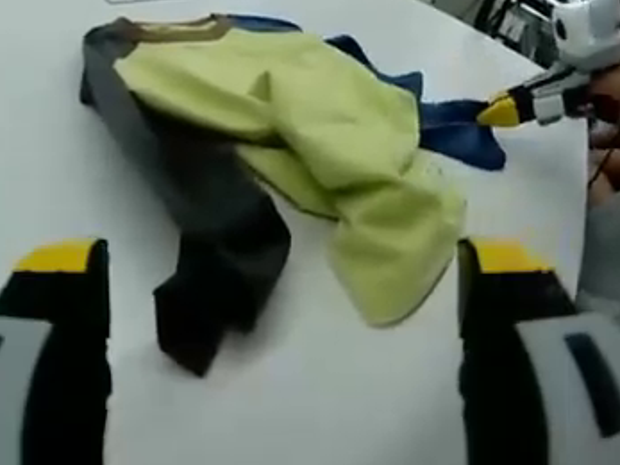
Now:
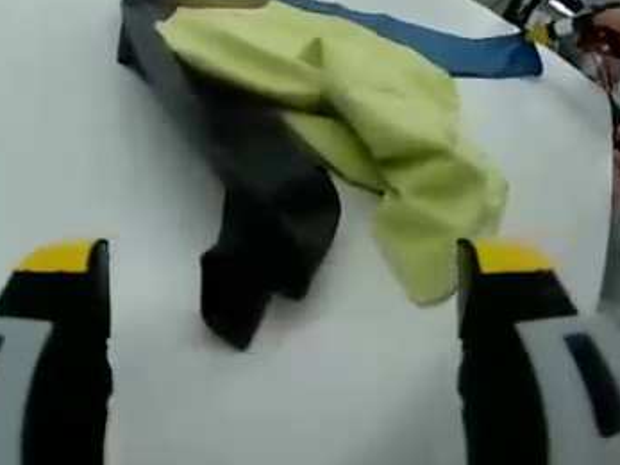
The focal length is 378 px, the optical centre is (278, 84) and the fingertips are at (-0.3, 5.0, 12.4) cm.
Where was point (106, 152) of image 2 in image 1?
[68, 191]
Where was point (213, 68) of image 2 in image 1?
[168, 106]
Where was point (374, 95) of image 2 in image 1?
[323, 128]
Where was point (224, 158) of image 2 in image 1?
[178, 194]
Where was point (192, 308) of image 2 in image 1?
[149, 340]
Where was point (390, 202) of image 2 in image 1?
[343, 230]
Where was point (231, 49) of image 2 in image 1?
[185, 86]
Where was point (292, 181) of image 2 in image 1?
[242, 216]
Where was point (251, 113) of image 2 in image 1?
[204, 148]
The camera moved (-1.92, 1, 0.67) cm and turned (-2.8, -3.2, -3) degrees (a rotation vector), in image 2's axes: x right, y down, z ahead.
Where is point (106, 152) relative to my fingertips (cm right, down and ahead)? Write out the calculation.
Match in image 1: (68, 191)
Lens distortion: too large to triangulate
Estimated depth ≈ 20.1 cm
Right of the camera ≈ -10.1 cm
Down from the camera ≈ 4.0 cm
Offset = (right, down, depth) − fingertips = (-10.1, 4.0, 20.1) − (-0.3, 5.0, 12.4) = (-9.8, -1.0, 7.7) cm
If I closed now, would that point be between the fingertips? no
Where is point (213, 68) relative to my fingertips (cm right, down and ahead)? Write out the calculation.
Match in image 1: (168, 106)
Lens distortion: too large to triangulate
Estimated depth ≈ 25.9 cm
Right of the camera = (x − centre x) × depth ÷ focal length = (213 − 278) × 25.9 ÷ 378 = -4.5 cm
Down from the camera = (y − centre y) × depth ÷ focal length = (68 − 84) × 25.9 ÷ 378 = -1.1 cm
Offset = (right, down, depth) − fingertips = (-4.5, -1.1, 25.9) − (-0.3, 5.0, 12.4) = (-4.2, -6.1, 13.5) cm
If I closed now, would that point be between the fingertips? no
